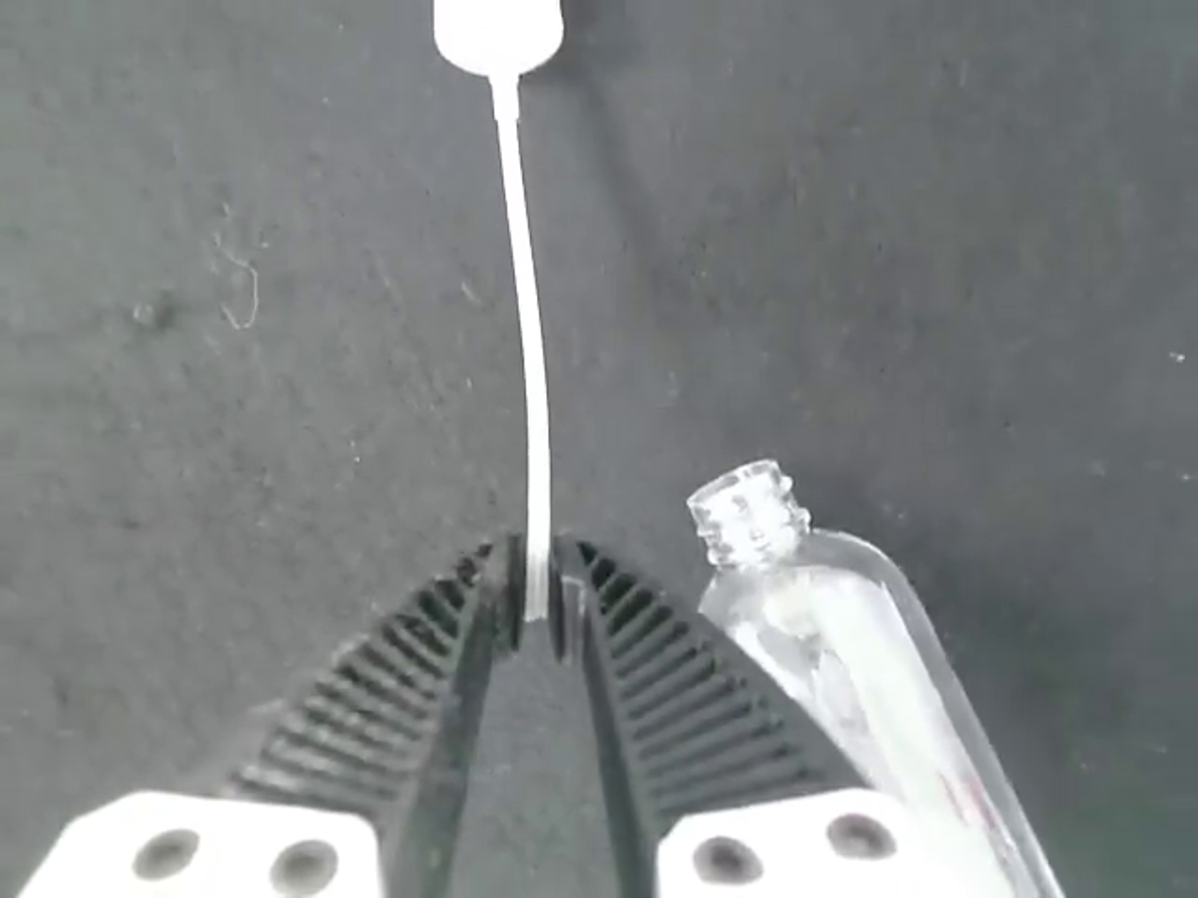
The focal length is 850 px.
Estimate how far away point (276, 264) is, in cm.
17.6
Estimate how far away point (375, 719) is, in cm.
9.1
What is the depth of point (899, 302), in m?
0.167
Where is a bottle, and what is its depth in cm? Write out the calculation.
Pixel: (817, 607)
Endpoints: (702, 486), (1036, 839)
Span in the image = sqrt((1036 - 702)^2 + (839 - 486)^2) = 486 px
True span ≈ 8.7 cm
Depth = focal length * true span / span in the image = 850 * 8.7 / 486 = 15.2 cm
